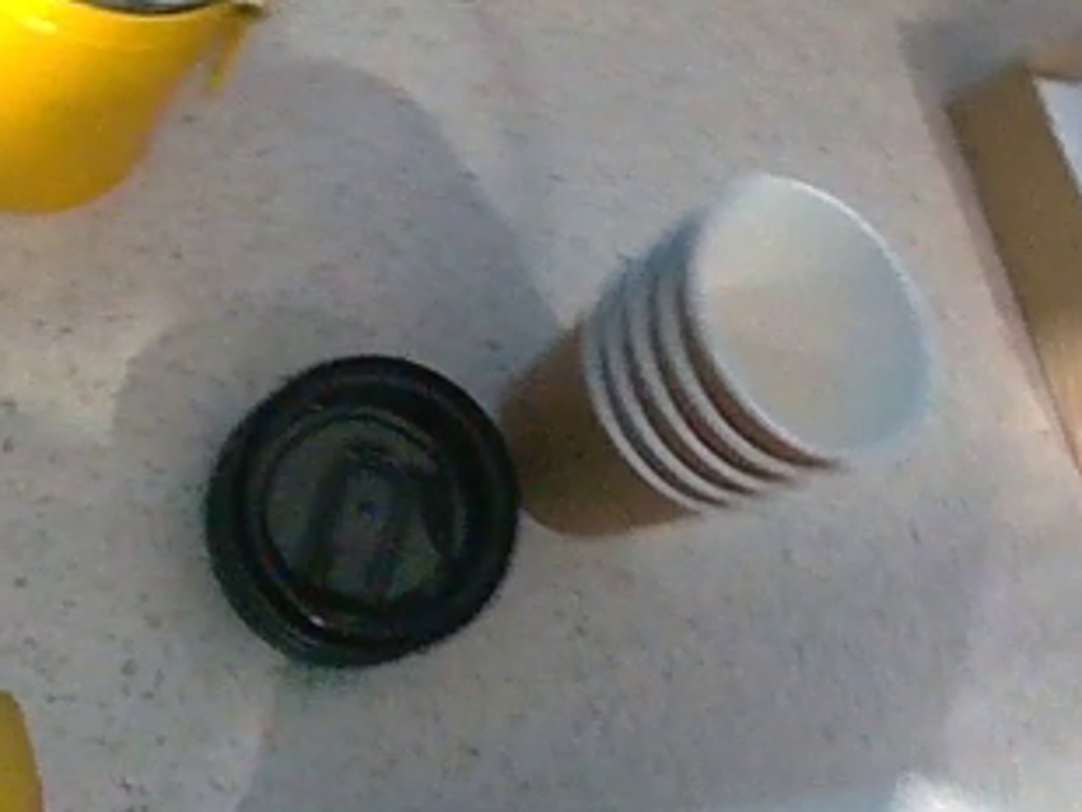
> In the camera image, is it false that the black lid at (358, 526) isn't on the yellow cup at (19, 96)'s left?
no
> Where would you grab the yellow cup at (19, 96), its right or left side, to pull it in toward the middle of the image?
right
> A horizontal line sweeps up the photo from the bottom edge. Which of the yellow cup at (19, 96) or the black lid at (358, 526) does it touch first?
the black lid
